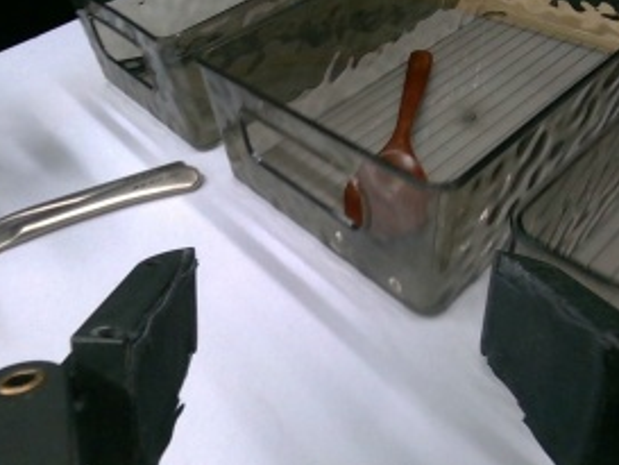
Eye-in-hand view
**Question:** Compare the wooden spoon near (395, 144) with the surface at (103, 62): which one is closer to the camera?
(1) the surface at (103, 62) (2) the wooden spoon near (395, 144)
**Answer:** 2

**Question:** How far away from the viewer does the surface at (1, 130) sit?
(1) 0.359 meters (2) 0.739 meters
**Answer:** 1

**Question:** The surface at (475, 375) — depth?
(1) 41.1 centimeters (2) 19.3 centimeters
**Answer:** 2

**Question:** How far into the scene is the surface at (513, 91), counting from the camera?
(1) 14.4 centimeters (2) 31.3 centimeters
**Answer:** 2

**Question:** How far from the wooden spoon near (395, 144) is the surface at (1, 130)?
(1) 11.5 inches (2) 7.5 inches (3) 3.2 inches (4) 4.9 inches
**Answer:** 1

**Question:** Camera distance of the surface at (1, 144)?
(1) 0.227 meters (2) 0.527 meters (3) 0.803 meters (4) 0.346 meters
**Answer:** 4

